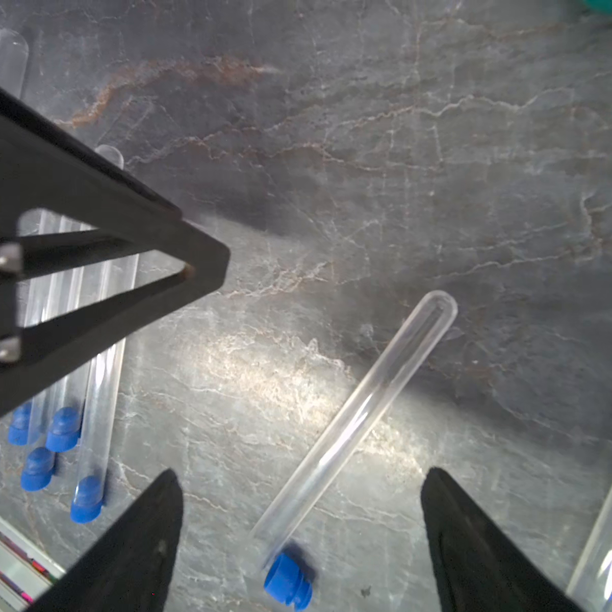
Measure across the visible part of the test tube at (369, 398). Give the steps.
True size: about 16.0 cm
Endpoints: (256, 575), (438, 290)
Size in the image = sqrt((438 - 256)^2 + (575 - 290)^2) = 338 px
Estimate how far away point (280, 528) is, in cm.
16.9
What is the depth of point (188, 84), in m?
0.163
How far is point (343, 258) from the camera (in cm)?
14.7
